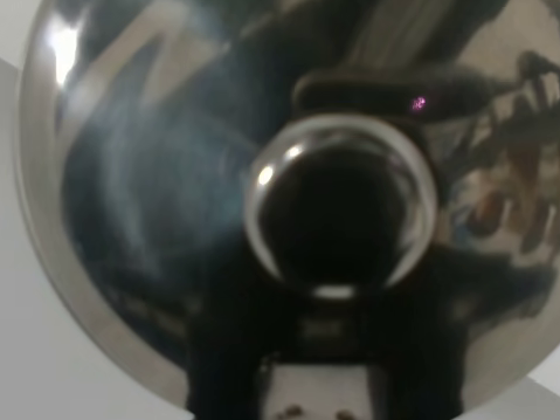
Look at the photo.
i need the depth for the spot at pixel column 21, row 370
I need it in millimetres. approximately 451 millimeters
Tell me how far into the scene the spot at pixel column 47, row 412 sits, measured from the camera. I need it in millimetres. approximately 445 millimeters
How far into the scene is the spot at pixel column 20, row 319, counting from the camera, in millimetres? approximately 462 millimeters
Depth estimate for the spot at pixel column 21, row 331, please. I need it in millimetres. approximately 459 millimeters
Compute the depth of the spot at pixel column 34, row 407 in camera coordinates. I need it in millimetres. approximately 445 millimeters
